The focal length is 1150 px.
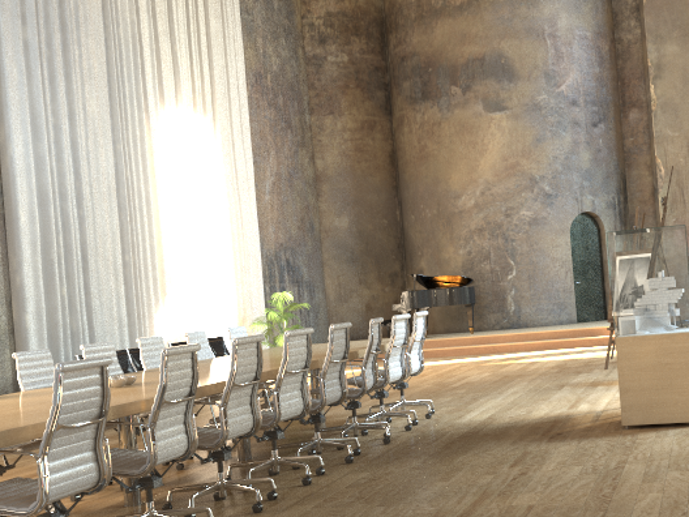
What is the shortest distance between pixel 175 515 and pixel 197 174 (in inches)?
516

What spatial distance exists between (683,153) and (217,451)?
11.3 m

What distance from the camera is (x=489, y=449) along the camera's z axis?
8.35 m

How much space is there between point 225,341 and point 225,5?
6583 mm

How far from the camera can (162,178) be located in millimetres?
17543

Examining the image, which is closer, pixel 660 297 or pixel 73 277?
pixel 73 277

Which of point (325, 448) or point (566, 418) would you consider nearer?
point (325, 448)

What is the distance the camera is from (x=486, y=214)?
23.6 metres

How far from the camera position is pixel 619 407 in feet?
33.9

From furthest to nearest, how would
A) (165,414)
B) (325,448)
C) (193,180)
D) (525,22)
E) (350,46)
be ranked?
(350,46) → (525,22) → (193,180) → (325,448) → (165,414)

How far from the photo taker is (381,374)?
35.9 feet

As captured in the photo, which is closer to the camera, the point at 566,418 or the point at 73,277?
the point at 566,418

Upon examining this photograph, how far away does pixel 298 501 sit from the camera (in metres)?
6.84

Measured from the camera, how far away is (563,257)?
23.4 metres

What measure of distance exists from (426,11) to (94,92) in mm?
10379

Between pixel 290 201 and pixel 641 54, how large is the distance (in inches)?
324

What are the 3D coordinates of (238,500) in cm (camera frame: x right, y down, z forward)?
(-66, 151, 708)

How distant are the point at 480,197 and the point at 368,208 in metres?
2.85

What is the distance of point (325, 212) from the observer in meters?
25.0

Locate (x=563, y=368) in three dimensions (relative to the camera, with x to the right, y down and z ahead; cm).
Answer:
(303, 153, 1575)

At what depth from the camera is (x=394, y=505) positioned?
6421 mm

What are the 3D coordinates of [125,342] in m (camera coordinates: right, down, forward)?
(-3.02, 1.17, 15.94)

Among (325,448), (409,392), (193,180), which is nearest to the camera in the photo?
(325,448)
